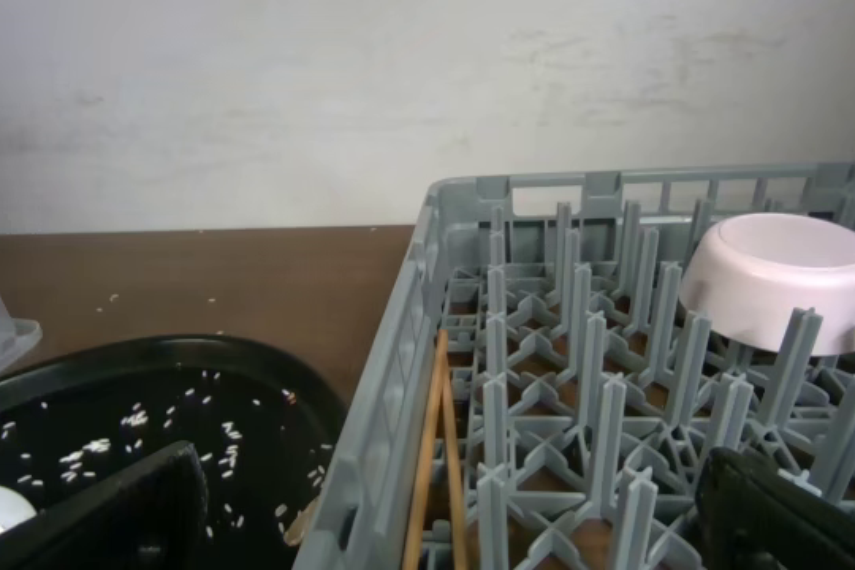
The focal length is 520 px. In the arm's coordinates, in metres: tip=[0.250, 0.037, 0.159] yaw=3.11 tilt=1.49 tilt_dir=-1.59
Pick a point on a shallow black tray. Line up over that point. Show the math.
Shallow black tray: pixel (94, 382)
Going straight down, the gripper lands: below the picture
Offset right in the picture ≈ -0.293 m
Offset up in the picture ≈ 0.246 m
Picture right, in the arm's axes = (cos(yaw), sin(yaw)) = (cos(3.11), sin(3.11)) = (-1.000, 0.032)
Picture up, in the arm's axes = (-sin(yaw), cos(yaw)) = (-0.032, -1.000)
Move = offset right × picture right + offset up × picture up = -0.293 × (-1.000, 0.032) + 0.246 × (-0.032, -1.000) = (0.285, -0.255) m
Goal = tip + move = (0.250, 0.037) + (0.285, -0.255) = (0.535, -0.218) m
Distance to move = √(0.285² + (-0.255)²) = 0.382 m
Lined up already (within 0.02 m)? 0.382 ≥ 0.02, so no
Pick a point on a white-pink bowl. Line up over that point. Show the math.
White-pink bowl: pixel (776, 263)
Going straight down, the gripper lands: below the picture
Offset right in the picture ≈ 0.189 m
Offset up in the picture ≈ 0.204 m
Picture right, in the arm's axes = (cos(yaw), sin(yaw)) = (cos(3.11), sin(3.11)) = (-1.000, 0.032)
Picture up, in the arm's axes = (-sin(yaw), cos(yaw)) = (-0.032, -1.000)
Move = offset right × picture right + offset up × picture up = 0.189 × (-1.000, 0.032) + 0.204 × (-0.032, -1.000) = (-0.196, -0.198) m
Goal = tip + move = (0.250, 0.037) + (-0.196, -0.198) = (0.054, -0.161) m
Distance to move = √((-0.196)² + (-0.198)²) = 0.279 m
Lined up already (within 0.02 m)? 0.279 ≥ 0.02, so no
